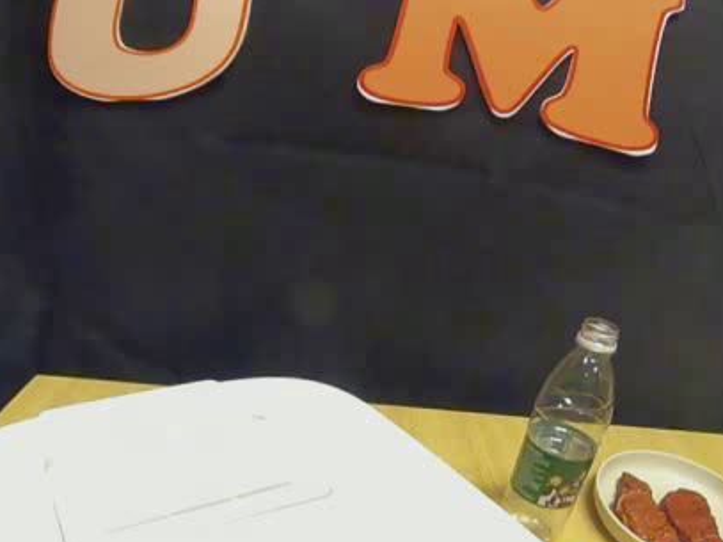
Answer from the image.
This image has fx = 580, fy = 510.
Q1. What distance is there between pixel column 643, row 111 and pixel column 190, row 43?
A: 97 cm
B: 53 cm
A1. B

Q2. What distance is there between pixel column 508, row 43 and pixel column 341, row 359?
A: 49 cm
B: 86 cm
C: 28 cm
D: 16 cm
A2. A

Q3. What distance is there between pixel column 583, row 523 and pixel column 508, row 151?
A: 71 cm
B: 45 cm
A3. B

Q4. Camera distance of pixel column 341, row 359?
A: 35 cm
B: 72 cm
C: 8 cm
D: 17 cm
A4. B

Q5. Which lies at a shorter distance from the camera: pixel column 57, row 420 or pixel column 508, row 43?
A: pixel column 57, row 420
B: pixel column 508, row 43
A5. A

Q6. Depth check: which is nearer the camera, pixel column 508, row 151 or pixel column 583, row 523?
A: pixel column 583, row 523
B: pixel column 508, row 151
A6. A

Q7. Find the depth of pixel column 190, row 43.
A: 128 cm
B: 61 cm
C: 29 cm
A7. B

